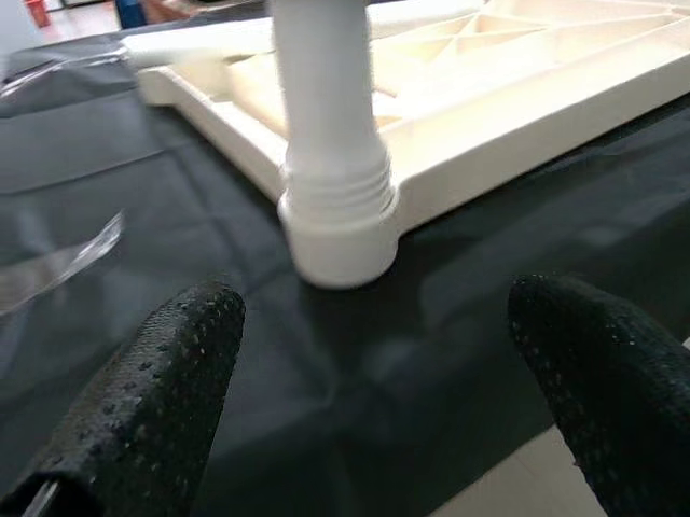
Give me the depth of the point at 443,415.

Somewhere near 16.4 centimeters.

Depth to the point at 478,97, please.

Around 22.6 centimeters.

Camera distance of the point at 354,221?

About 17.9 centimeters from the camera.

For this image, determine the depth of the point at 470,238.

21.6 centimeters, roughly.

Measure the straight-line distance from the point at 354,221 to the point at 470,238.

It comes to 6.9 centimeters.

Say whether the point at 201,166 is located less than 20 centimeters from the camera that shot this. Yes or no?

No

